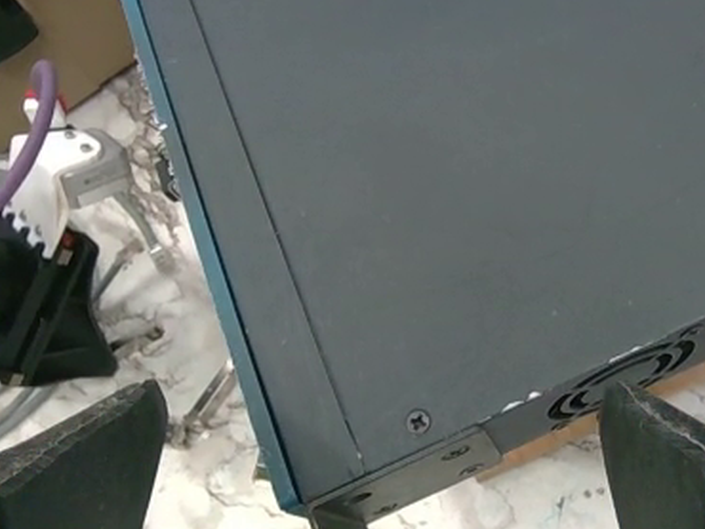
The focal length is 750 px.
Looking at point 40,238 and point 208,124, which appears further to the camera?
point 40,238

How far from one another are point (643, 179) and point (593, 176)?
0.011 m

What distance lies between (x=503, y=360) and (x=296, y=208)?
65 mm

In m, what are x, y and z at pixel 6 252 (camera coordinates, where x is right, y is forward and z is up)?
(-0.193, 0.431, 0.006)

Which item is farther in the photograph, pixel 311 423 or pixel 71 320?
pixel 71 320

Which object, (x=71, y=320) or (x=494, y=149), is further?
(x=71, y=320)

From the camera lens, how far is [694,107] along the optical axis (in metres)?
0.167

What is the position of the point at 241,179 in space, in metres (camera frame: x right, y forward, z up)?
(-0.028, 0.196, 0.022)

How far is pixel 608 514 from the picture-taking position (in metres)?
0.408

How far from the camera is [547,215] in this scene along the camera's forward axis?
16.6 cm

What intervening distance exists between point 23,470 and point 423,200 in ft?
0.349

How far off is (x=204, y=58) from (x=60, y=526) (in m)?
0.145

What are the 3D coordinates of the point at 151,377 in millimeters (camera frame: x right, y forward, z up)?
(-140, 529, -80)

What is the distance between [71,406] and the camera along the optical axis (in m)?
0.536

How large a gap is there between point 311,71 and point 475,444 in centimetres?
10.8

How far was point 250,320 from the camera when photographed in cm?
17.8

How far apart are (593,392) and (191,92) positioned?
0.134 m

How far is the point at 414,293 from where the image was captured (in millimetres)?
168

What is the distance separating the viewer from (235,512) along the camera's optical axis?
0.467 metres

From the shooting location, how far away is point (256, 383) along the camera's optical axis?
17.2 cm

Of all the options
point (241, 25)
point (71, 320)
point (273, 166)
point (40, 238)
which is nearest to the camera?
point (273, 166)

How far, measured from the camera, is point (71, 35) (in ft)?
2.014

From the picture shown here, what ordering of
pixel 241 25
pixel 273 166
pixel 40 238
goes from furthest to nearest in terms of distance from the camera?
pixel 40 238, pixel 241 25, pixel 273 166
